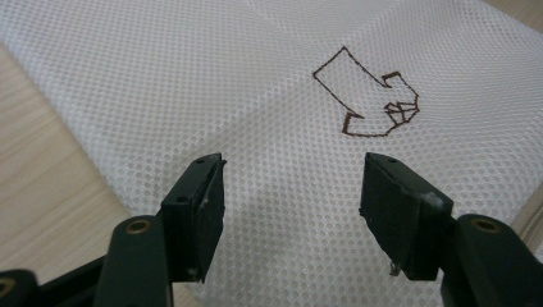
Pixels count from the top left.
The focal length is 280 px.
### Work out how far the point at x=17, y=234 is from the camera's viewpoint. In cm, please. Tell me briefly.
The point at x=17, y=234 has a depth from the camera of 12.6 centimetres.

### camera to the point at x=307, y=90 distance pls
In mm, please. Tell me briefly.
The distance between the lens and the point at x=307, y=90 is 174 millimetres.

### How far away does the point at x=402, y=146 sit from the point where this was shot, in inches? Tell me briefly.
The camera is separated from the point at x=402, y=146 by 6.3 inches.

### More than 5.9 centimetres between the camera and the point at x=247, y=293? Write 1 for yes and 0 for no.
1

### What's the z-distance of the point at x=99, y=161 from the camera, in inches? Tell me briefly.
The distance between the lens and the point at x=99, y=161 is 5.6 inches.

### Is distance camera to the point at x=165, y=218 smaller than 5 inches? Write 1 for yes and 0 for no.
1

